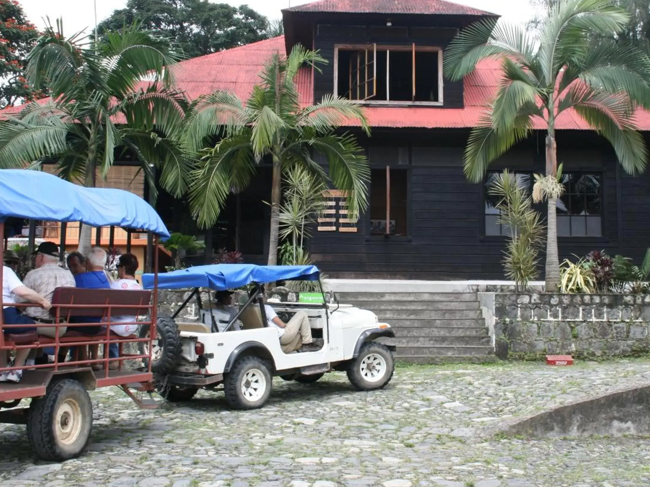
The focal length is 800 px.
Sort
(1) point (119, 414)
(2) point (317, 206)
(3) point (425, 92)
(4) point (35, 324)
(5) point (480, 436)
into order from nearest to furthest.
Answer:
1. (4) point (35, 324)
2. (5) point (480, 436)
3. (1) point (119, 414)
4. (2) point (317, 206)
5. (3) point (425, 92)

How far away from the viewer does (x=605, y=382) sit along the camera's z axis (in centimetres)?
1044

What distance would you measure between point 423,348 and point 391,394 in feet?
11.2

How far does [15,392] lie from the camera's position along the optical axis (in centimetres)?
619

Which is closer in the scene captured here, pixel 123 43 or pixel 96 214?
pixel 96 214

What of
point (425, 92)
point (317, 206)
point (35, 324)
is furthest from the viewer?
point (425, 92)

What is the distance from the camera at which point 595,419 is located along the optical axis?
26.3 feet

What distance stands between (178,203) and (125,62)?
7.32 metres

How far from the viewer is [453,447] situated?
7.33m

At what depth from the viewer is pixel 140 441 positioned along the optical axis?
24.7 ft

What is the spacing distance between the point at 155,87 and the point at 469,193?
770 centimetres

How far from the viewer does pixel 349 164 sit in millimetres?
14941

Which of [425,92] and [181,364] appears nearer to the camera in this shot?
[181,364]

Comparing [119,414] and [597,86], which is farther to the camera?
[597,86]

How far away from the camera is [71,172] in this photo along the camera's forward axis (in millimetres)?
14787

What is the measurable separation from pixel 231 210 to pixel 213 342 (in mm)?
13003

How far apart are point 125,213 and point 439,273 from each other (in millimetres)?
11788

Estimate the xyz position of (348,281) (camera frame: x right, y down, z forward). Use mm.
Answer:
(512, 829, 17715)

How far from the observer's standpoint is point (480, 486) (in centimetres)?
591

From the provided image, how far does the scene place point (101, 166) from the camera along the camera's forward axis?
14.6 m

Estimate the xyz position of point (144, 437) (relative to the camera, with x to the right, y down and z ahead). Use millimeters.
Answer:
(-1714, 1838, 7753)

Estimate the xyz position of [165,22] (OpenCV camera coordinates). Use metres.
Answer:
(-7.22, -10.07, 36.77)

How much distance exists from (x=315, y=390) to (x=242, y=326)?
65.1 inches
